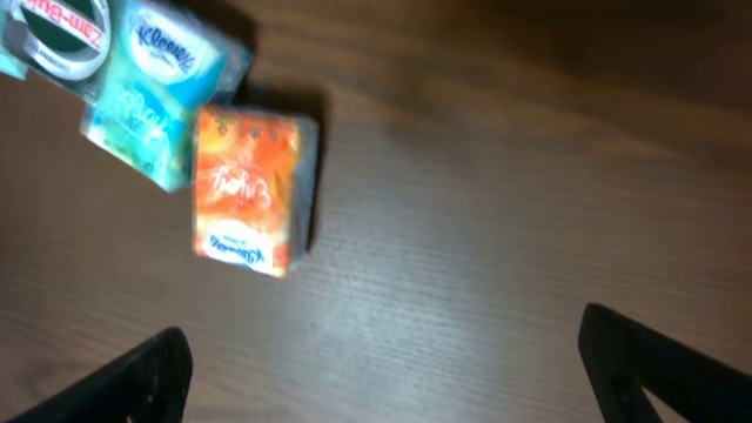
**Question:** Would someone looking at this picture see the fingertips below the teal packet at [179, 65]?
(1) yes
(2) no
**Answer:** (1)

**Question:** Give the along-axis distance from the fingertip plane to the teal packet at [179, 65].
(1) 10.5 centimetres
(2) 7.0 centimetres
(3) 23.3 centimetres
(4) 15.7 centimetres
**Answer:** (1)

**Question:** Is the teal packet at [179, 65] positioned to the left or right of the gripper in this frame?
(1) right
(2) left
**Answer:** (2)

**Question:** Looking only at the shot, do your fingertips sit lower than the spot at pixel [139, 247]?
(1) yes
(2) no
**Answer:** (1)

